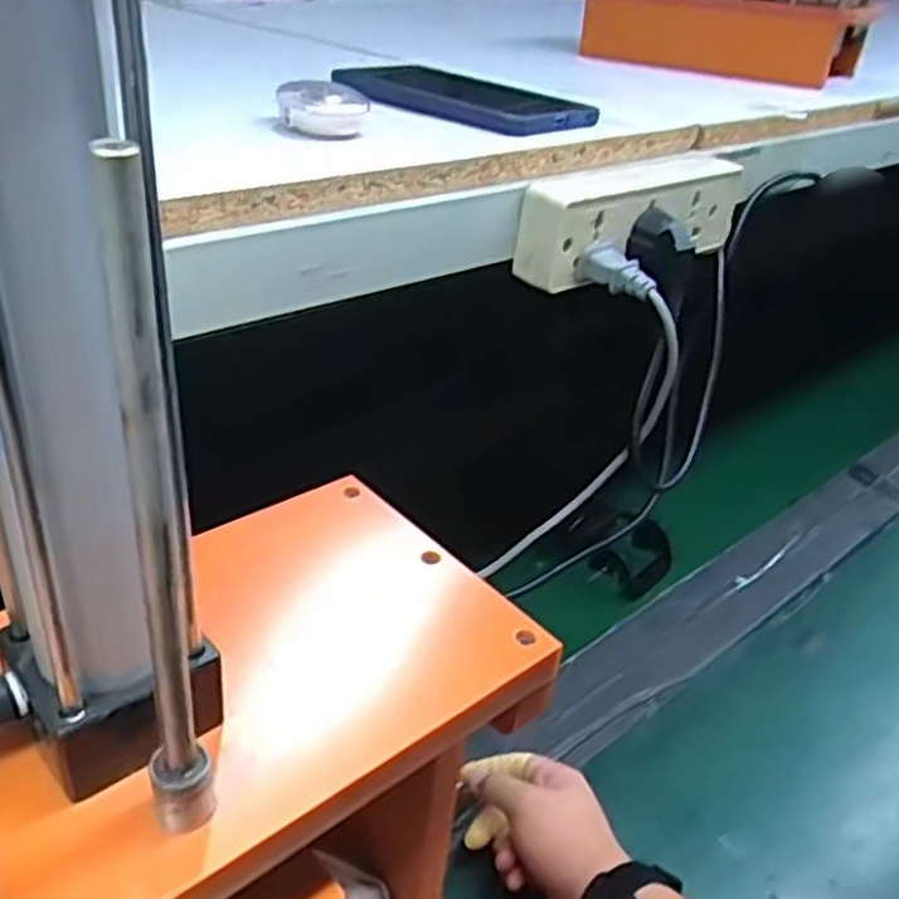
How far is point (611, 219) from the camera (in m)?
0.477
